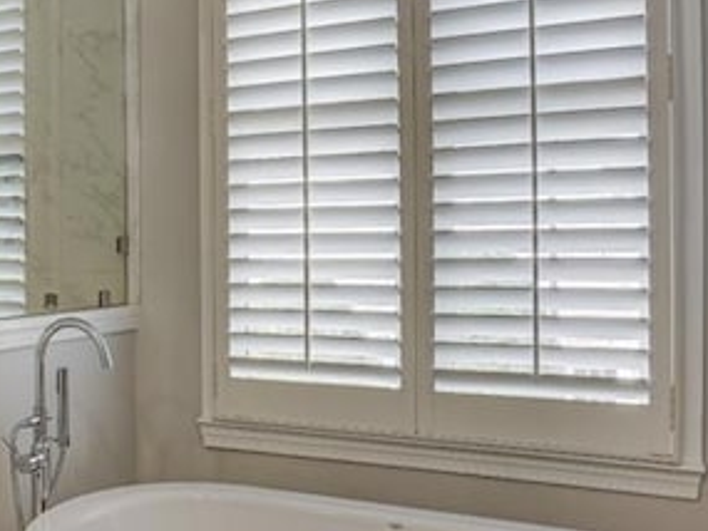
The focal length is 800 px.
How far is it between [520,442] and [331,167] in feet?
2.90

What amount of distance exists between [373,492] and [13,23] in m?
1.76

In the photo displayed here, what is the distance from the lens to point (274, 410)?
236cm

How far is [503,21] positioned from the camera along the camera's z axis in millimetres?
2110

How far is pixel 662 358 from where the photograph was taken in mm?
2034

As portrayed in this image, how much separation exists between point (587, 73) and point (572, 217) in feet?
1.14

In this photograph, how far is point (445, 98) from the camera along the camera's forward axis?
2.16 m

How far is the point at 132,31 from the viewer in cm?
255

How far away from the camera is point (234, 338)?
2386 mm

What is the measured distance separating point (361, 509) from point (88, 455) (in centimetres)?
86

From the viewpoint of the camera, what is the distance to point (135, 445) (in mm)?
2572

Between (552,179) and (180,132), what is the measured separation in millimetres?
1130

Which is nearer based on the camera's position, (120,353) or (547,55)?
(547,55)

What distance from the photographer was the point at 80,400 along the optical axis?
2.31m

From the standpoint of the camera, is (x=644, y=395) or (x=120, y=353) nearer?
(x=644, y=395)

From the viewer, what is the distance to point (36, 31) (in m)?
2.36

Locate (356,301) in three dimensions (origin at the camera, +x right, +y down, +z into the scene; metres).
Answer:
(0.00, 0.10, 2.25)

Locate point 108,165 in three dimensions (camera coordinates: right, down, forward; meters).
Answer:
(-0.81, -0.33, 2.54)

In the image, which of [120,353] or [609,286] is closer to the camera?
[609,286]

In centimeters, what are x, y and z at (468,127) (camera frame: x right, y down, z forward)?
(28, -36, 214)

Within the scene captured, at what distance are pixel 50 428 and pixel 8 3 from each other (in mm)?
1285
